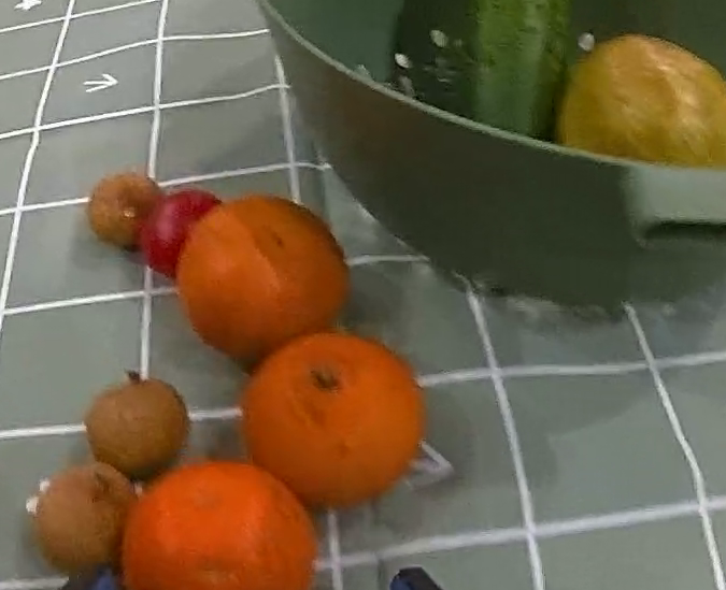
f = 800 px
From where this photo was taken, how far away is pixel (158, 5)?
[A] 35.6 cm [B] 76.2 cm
A
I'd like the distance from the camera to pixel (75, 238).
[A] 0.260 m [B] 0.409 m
A
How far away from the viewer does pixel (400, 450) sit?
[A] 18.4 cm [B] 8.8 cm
A
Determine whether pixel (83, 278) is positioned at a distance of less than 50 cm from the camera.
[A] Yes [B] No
A
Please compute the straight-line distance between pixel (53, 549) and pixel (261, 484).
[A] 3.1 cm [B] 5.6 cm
B
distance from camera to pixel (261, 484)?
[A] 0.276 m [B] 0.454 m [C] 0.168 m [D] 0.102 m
C
